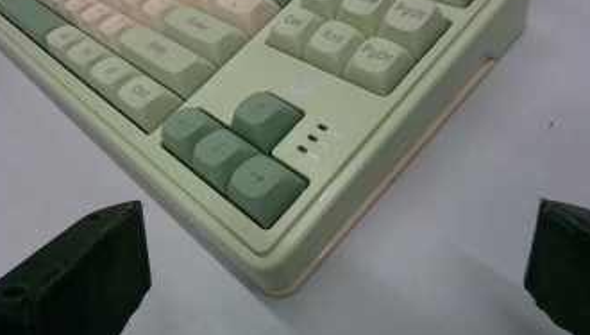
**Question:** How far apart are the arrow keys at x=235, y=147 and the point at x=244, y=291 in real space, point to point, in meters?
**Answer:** Looks like 0.046 m.

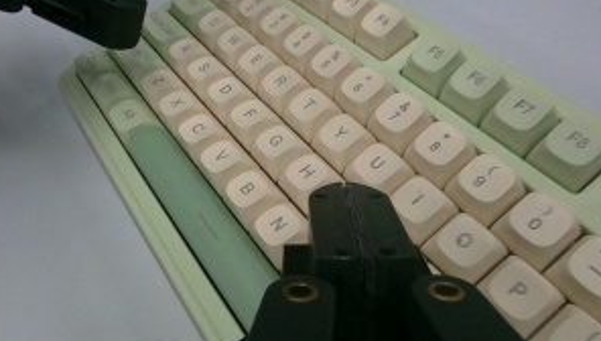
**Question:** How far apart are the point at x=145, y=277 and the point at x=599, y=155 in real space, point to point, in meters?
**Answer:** Looks like 0.163 m.

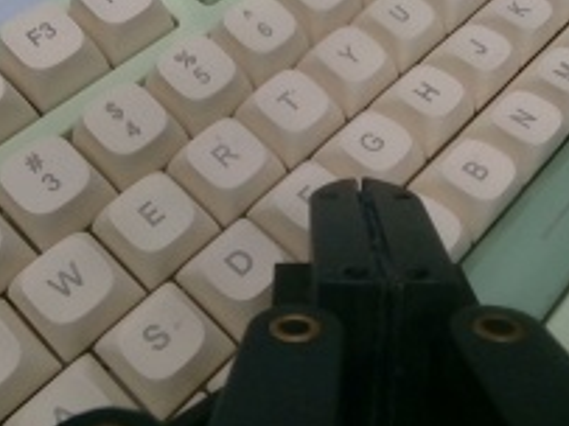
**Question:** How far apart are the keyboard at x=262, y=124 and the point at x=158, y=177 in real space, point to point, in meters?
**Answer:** Looks like 0.024 m.

